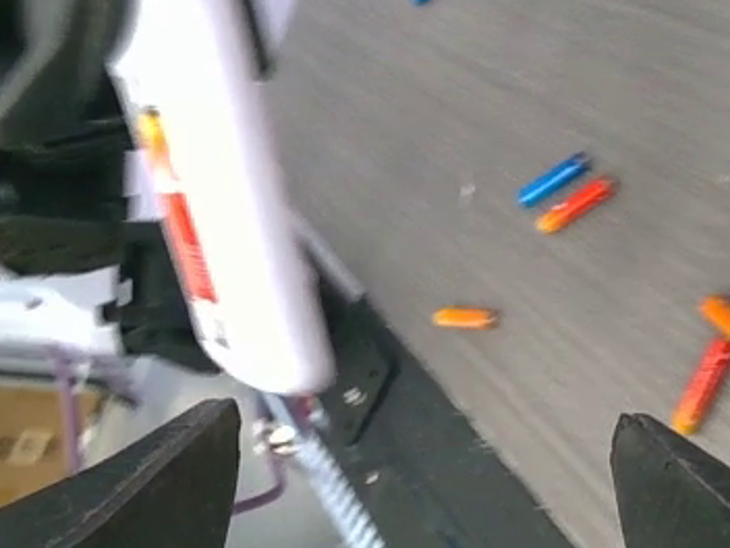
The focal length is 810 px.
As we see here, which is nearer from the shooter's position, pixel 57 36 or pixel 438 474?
pixel 57 36

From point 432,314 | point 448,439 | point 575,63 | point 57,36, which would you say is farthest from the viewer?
point 432,314

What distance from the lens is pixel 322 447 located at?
55.1cm

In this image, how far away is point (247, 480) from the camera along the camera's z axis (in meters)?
0.632

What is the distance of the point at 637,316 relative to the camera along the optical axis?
35.7cm

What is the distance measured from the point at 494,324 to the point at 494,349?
0.013 m

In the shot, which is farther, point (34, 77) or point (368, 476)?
point (368, 476)

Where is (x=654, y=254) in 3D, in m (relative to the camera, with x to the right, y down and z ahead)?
(0.130, -0.009, 0.356)

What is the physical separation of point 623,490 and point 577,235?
0.274 m

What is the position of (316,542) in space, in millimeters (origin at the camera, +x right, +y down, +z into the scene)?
(-32, 179, 536)

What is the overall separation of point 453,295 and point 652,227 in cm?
13.7

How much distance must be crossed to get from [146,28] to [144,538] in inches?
3.83

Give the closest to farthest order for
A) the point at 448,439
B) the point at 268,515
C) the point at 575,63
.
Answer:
the point at 575,63, the point at 448,439, the point at 268,515

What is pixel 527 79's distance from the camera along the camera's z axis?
1.459 feet

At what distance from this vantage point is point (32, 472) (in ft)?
3.078

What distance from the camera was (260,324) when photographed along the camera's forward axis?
172 mm

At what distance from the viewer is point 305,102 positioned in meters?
0.656

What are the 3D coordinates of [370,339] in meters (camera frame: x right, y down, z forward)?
(0.004, 0.042, 0.516)

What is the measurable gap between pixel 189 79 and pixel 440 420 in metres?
0.331

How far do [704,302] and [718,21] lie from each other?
0.124 metres

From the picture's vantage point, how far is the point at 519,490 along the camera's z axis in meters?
0.397

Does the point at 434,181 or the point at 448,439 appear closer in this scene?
the point at 448,439

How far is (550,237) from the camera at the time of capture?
0.411 meters
